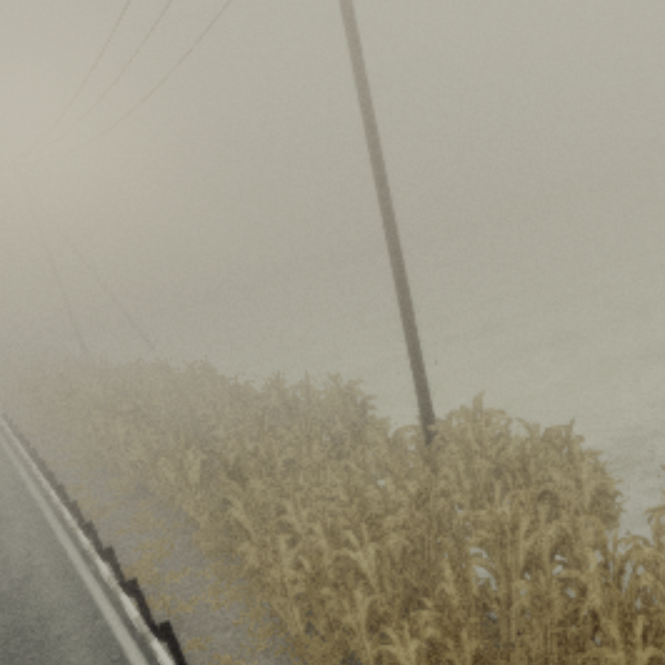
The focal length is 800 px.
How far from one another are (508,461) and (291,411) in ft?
32.0

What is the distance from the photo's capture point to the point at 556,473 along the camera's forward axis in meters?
11.3

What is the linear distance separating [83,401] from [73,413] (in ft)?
2.61

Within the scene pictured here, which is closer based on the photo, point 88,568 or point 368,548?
point 368,548

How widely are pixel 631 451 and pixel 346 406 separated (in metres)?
7.53

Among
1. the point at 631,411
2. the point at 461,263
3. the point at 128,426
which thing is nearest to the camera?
the point at 631,411

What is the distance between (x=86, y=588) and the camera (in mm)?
14919

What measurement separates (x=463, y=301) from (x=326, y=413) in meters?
22.8

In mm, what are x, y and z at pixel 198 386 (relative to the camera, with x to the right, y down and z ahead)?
(-4406, 2021, 28961)

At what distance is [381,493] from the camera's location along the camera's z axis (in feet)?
37.0

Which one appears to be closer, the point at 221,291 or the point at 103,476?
the point at 103,476

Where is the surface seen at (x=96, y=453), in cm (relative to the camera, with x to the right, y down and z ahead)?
(-691, 382, 2551)

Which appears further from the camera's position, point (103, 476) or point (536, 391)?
point (103, 476)

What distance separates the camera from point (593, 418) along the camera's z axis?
683 inches

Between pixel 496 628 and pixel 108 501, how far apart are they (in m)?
13.4

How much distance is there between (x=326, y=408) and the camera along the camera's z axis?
21.3 m

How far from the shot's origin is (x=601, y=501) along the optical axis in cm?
1091

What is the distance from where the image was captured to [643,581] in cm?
734

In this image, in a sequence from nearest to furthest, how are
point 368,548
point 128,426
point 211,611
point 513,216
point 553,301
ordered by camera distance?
point 368,548
point 211,611
point 128,426
point 553,301
point 513,216

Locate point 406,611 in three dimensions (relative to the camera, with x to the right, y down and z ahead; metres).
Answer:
(1.06, 3.92, 10.83)
